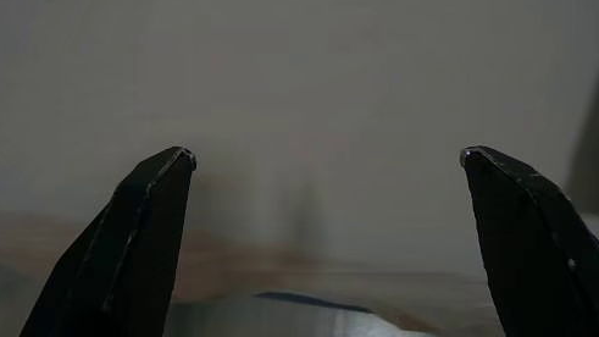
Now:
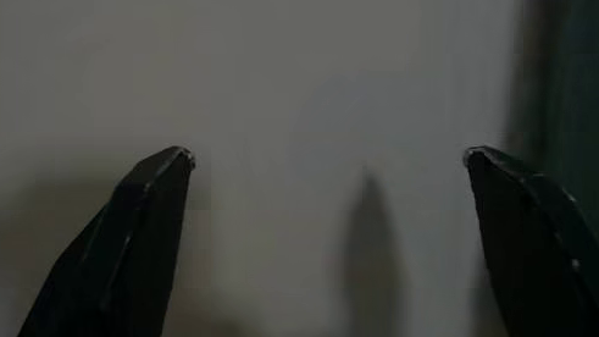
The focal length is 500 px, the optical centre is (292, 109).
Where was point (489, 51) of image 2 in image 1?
[507, 90]
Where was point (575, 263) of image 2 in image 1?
on the gripper
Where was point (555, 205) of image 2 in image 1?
on the gripper
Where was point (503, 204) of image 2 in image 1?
on the gripper
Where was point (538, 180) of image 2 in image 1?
on the gripper
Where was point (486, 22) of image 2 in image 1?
[507, 69]
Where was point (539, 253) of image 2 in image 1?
on the gripper
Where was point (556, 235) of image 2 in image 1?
on the gripper
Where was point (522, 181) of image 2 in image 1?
on the gripper
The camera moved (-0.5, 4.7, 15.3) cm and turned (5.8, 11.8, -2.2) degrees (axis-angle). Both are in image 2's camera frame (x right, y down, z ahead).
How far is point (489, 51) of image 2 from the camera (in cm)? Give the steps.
Same point in image 1: (507, 90)
Lens distortion: small
With the camera's turn undone = (507, 90) rotated by (-5.8, -11.8, 2.2) degrees = (393, 146)
Shift in x = 393 - 489 = -96 px
Pixels from centre = 393 - 292 = 101 px
Depth = (focal length · move right - pixels from centre · move ahead) / shift = (500 · (-0.5) - 101 · 15.3) / (-96) = (-250 - 1545.3) / (-96) = -1795.3 / (-96) = 18.7 cm
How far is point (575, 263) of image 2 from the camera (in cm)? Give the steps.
Same point in image 1: it moves with the camera, so can't triangulate
Estimated depth ≈ 7.0 cm
